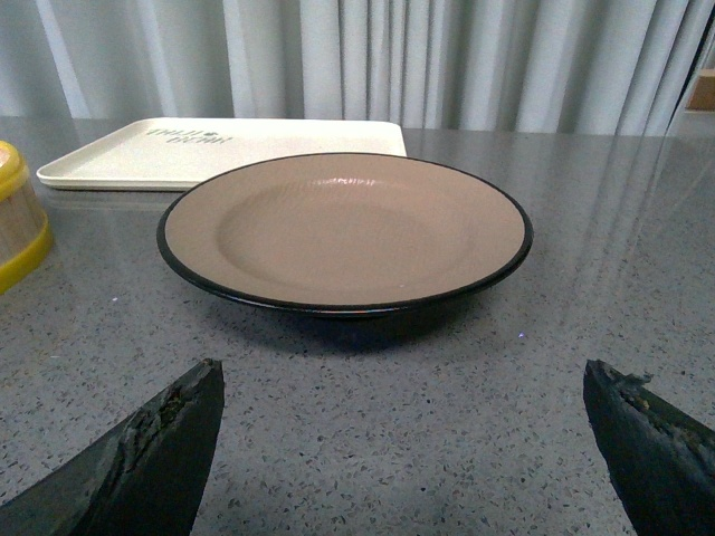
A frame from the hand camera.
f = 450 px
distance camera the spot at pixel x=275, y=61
about 67.0 centimeters
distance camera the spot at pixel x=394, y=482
about 17.5 centimeters
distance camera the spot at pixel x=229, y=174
about 32.4 centimeters
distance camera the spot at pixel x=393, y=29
about 62.7 centimeters
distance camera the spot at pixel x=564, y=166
about 53.6 centimeters
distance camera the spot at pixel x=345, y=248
about 30.5 centimeters
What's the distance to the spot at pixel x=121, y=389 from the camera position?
about 21.7 centimeters
